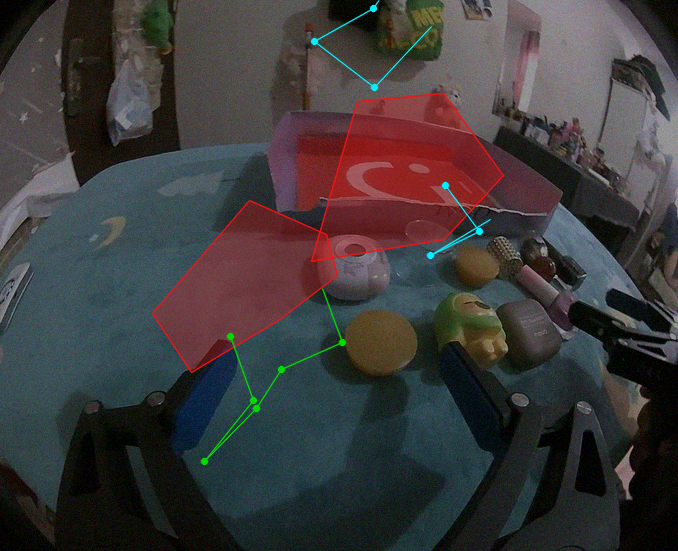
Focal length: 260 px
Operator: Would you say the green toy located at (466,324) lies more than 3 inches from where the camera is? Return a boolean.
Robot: true
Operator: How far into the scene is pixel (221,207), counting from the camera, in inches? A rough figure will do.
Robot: around 9 inches
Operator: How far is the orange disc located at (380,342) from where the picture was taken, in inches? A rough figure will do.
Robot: around 5 inches
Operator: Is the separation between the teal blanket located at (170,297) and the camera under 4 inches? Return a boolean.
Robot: false
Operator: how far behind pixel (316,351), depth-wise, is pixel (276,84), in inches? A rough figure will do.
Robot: around 34 inches
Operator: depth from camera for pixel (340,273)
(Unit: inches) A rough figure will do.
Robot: around 6 inches
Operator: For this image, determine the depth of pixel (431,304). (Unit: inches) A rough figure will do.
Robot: around 7 inches
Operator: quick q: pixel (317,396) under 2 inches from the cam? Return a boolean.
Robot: false
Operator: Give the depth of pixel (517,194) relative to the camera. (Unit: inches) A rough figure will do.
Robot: around 11 inches
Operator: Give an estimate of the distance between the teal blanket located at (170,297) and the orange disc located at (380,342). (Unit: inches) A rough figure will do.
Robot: around 5 inches
